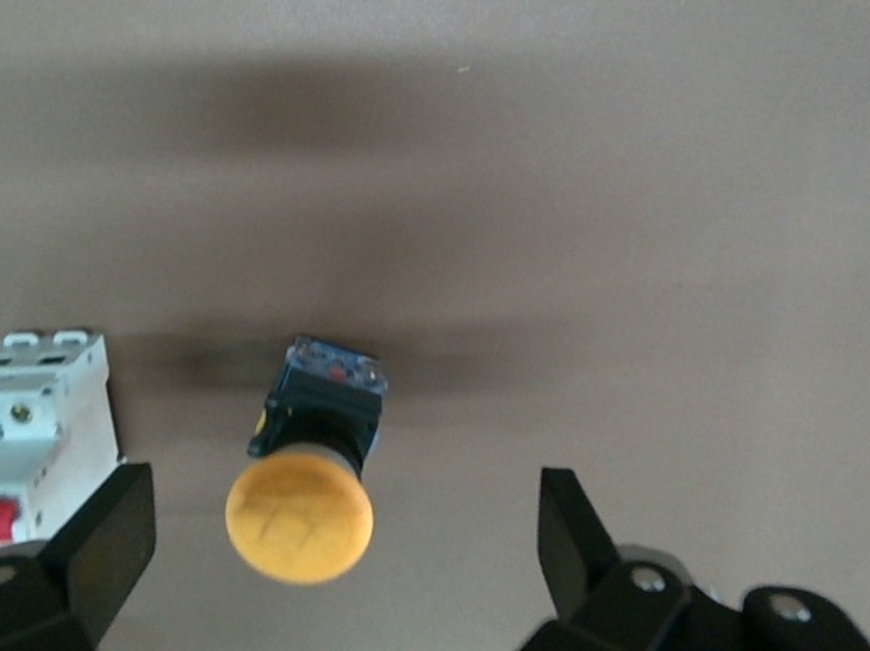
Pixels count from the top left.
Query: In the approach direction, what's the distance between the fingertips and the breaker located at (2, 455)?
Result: 27 mm
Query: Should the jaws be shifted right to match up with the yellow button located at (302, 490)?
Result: No
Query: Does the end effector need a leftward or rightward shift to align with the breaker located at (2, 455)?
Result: Left
